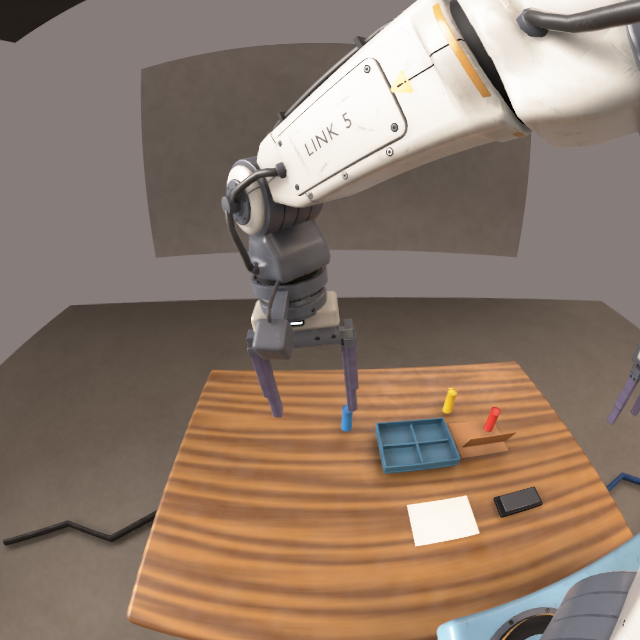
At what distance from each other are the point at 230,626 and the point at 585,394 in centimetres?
278.6

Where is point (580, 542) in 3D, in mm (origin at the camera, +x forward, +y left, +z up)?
(384, -563, -481)

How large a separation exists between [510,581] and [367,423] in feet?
1.735

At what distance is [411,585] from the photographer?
402mm

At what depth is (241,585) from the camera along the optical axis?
406mm

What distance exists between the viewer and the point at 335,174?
0.502 ft

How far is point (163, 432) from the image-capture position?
5.641 feet

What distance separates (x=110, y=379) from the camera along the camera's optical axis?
2142mm

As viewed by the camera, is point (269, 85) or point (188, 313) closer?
point (188, 313)

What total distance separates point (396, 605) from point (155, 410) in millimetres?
1975

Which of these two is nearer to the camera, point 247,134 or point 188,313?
point 188,313

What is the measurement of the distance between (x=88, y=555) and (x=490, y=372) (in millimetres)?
1953

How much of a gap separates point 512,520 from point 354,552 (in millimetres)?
347

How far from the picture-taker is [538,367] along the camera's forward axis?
2.242m

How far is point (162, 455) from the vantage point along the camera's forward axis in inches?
61.39

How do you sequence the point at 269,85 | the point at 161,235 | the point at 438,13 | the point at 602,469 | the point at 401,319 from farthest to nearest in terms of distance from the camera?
the point at 161,235 > the point at 269,85 > the point at 401,319 > the point at 602,469 > the point at 438,13

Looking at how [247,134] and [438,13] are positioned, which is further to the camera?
[247,134]

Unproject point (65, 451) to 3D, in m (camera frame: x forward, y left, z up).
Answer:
(1.445, 1.661, -0.858)

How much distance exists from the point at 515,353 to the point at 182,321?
3.248 meters

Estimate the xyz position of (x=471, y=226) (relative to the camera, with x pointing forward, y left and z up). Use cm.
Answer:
(506.9, -274.9, 169.7)

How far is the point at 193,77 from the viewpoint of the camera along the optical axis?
3.773 meters

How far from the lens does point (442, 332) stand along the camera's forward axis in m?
2.802

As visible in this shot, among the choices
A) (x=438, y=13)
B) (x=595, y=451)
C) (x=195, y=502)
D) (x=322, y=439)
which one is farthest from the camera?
(x=595, y=451)
